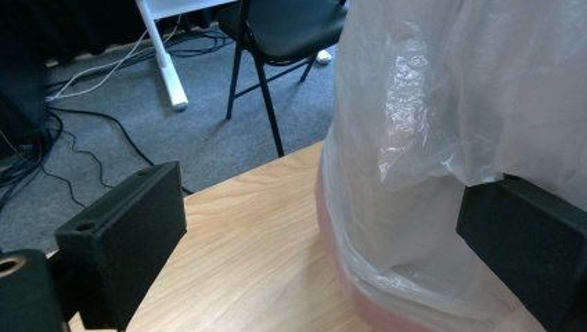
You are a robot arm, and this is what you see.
| the surface at (230,143) z distance from camera (metres) | 1.21 |
| the surface at (141,39) distance to camera (metres) | 1.69 |
| closer to viewer the surface at (67,105) vs the surface at (492,263) | surface at (492,263) |
| depth reading for the surface at (233,38) (metres) | 0.90 |
| measured depth of the surface at (251,125) (metres) | 1.27 |
| the surface at (499,223) z distance from camera (metres) | 0.08 |
